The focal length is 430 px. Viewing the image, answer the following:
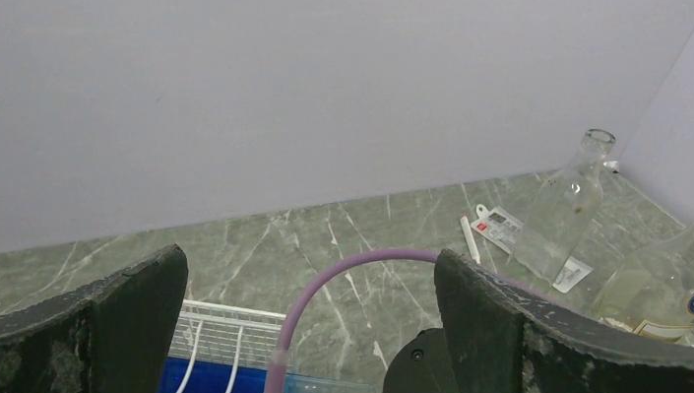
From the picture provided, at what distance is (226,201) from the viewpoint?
2.220 feet

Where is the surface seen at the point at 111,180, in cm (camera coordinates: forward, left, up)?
(59.6, 34.1, 2.3)

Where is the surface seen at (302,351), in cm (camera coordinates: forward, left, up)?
(51.9, 5.5, -19.1)

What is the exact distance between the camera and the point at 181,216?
2.188 ft

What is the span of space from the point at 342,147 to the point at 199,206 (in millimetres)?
246

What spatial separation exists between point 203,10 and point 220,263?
342 millimetres

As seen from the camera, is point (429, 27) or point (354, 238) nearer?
point (429, 27)

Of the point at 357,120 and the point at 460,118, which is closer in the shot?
the point at 357,120

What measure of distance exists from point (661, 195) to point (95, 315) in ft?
3.301

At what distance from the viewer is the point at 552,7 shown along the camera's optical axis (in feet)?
2.129

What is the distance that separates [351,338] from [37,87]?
497 mm

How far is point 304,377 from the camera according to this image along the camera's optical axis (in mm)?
408

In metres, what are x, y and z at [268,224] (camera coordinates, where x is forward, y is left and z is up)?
(0.688, 0.129, -0.045)

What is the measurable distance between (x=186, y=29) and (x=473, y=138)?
49.6cm

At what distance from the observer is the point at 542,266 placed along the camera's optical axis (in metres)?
0.615

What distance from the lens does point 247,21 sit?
20.85 inches

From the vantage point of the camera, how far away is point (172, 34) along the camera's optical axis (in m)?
0.512

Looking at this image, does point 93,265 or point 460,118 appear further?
point 460,118

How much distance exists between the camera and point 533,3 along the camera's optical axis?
0.634 m

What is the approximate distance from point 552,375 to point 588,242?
0.731 m

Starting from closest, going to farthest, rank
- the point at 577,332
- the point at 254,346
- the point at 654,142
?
the point at 577,332, the point at 254,346, the point at 654,142

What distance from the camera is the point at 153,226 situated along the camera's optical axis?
0.660 meters

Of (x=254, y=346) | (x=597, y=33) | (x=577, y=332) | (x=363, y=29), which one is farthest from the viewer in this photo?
(x=597, y=33)
